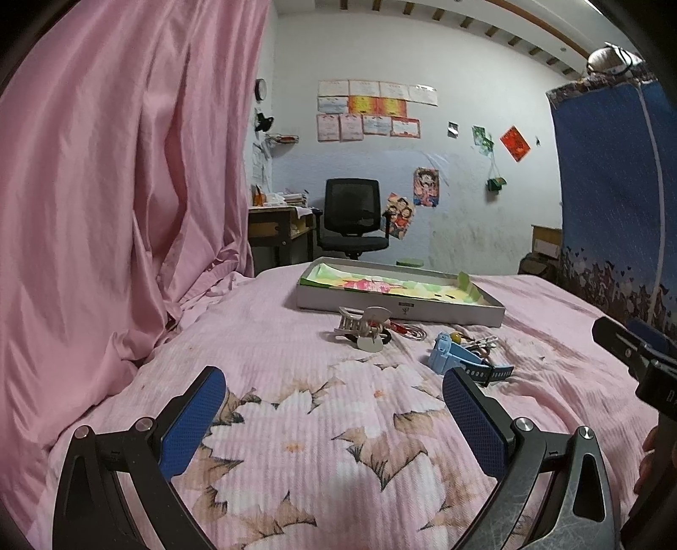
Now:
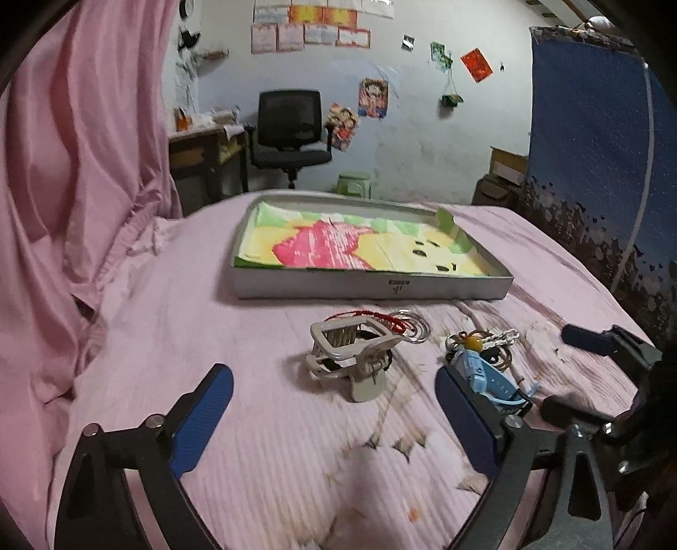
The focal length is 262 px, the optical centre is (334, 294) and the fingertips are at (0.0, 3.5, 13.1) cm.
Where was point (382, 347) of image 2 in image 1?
[376, 314]
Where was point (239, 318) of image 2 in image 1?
[298, 315]
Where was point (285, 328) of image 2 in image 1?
[326, 322]
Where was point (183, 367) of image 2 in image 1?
[258, 326]
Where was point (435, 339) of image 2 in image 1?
[429, 340]
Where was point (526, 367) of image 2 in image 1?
[503, 360]
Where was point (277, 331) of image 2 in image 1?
[321, 322]
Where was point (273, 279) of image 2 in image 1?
[323, 297]
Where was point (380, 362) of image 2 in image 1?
[376, 327]
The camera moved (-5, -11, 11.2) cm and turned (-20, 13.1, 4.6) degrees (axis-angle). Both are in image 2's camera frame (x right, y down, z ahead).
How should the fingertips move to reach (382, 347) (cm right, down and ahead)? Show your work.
Match in image 1: (376, 314)
Lens distortion: small
With the camera's turn undone = (376, 314) rotated by (20, -13.1, -4.6) degrees = (313, 220)
Shift in y = 220 - 347 = -127 px
Pixels from centre = 220 - 294 = -74 px
Depth = (focal length · move down - pixels from centre · move ahead) / shift = (262 · (-11) - (-74) · 11.2) / (-127) = (-2882 - (-828.8)) / (-127) = -2053.2 / (-127) = 16.2 cm
Right of the camera = (x - centre x) · depth / focal length = (382 - 334) · 16.2 / 262 = 3.0 cm
Down from the camera = (y - centre y) · depth / focal length = (347 - 294) · 16.2 / 262 = 3.3 cm
From the fingertips = (right, down, depth) - fingertips = (3.0, 3.3, 16.2) - (0.0, 3.5, 13.1) = (3.0, -0.2, 3.1) cm
Between the fingers? no
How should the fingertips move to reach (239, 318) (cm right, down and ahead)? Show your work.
Match in image 1: (298, 315)
Lens distortion: small
With the camera's turn undone = (298, 315) rotated by (20, -13.1, -4.6) degrees = (229, 226)
Shift in y = 226 - 318 = -92 px
Pixels from centre = 226 - 294 = -68 px
Depth = (focal length · move down - pixels from centre · move ahead) / shift = (262 · (-11) - (-68) · 11.2) / (-92) = (-2882 - (-761.6)) / (-92) = -2120.4 / (-92) = 23.0 cm
Right of the camera ≈ -8.8 cm
Down from the camera ≈ 2.2 cm
From the fingertips = (right, down, depth) - fingertips = (-8.8, 2.2, 23.0) - (0.0, 3.5, 13.1) = (-8.8, -1.3, 9.9) cm
Between the fingers? no
